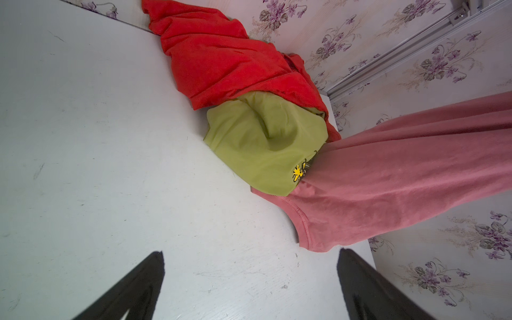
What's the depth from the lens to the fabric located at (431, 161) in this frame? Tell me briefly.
It's roughly 23.2 centimetres from the lens.
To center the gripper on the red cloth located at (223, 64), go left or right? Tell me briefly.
That's left.
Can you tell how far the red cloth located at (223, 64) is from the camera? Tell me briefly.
29.2 centimetres from the camera.
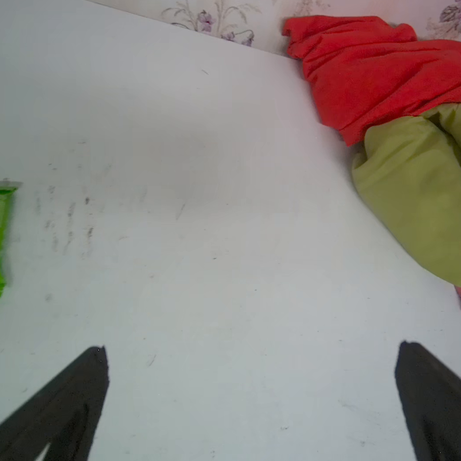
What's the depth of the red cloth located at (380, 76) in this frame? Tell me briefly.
It's roughly 33.7 centimetres from the lens.
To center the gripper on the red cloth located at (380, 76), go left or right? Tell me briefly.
That's right.
